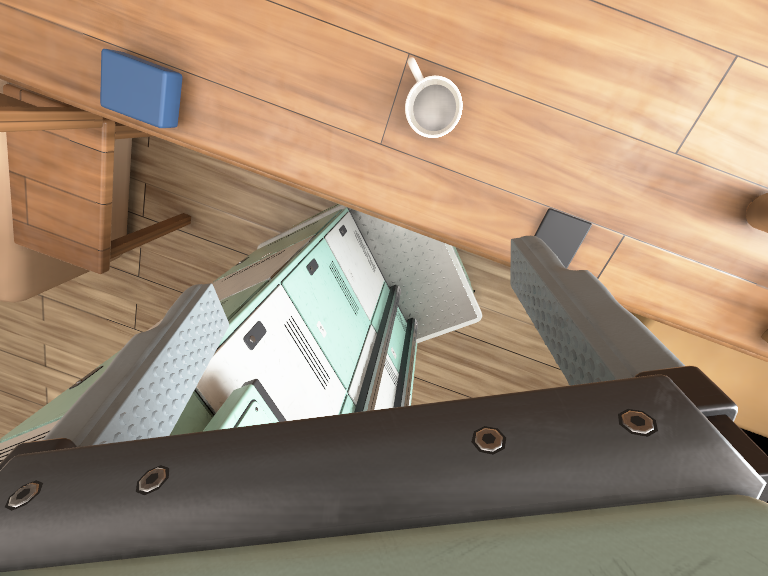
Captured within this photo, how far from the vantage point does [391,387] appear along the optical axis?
1.056 m

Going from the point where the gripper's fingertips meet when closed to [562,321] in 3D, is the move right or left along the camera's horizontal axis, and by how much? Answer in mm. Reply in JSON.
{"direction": "right", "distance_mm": 55}

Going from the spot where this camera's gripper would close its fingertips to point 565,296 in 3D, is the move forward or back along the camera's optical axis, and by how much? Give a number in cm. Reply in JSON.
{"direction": "back", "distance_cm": 4.5}

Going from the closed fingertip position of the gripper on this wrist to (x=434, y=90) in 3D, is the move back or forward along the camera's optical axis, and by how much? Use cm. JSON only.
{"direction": "forward", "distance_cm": 47.9}

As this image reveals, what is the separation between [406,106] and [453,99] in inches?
4.30

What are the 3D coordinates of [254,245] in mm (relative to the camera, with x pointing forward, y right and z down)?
(1600, -516, -169)

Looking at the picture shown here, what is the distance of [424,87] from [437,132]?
79 millimetres

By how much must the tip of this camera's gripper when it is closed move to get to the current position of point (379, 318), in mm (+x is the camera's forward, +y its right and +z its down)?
(1019, -5, 91)

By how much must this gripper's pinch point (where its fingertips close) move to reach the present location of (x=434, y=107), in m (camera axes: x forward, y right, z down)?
(0.489, 0.089, -0.287)

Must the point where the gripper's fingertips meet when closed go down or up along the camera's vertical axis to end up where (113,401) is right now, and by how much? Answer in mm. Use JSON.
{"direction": "down", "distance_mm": 30}

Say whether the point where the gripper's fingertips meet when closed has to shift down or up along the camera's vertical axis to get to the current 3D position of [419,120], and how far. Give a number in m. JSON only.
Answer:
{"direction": "up", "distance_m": 0.270}

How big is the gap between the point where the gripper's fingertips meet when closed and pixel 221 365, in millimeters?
440

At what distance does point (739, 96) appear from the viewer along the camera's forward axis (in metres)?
0.588

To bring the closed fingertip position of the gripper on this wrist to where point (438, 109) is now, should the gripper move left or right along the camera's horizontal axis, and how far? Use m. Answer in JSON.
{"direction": "right", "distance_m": 0.095}

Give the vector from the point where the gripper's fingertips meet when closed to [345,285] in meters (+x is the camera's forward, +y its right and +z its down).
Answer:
(0.872, -0.090, -0.005)

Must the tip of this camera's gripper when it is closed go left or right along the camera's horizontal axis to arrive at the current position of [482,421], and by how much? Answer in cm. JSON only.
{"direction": "right", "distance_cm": 2.3}

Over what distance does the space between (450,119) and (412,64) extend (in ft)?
0.384

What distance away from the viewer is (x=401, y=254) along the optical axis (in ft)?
4.477

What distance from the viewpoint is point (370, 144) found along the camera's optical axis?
0.682m

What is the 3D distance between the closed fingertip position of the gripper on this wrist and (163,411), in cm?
7.6
